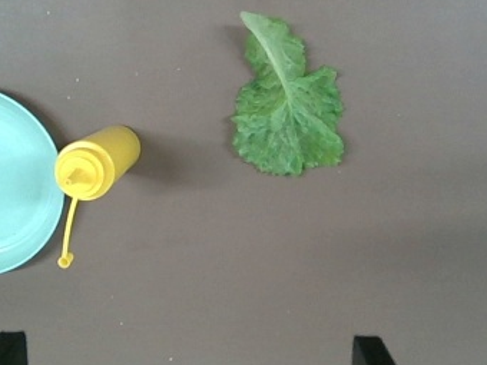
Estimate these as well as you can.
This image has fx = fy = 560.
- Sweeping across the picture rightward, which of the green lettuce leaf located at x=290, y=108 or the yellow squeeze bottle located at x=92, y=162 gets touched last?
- The green lettuce leaf.
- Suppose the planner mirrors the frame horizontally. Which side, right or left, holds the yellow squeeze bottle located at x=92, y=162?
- Right.
